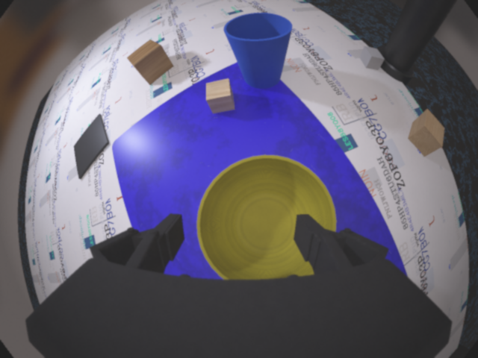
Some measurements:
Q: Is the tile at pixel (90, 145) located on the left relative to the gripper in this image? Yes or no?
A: Yes
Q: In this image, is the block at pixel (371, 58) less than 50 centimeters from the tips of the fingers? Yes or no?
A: Yes
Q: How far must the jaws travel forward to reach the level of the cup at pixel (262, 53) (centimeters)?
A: About 6.3 centimeters, forward only.
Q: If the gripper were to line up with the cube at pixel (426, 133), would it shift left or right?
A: Right, I think.
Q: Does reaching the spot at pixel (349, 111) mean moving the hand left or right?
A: right
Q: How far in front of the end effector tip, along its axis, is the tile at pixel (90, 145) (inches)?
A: 5.7 inches.
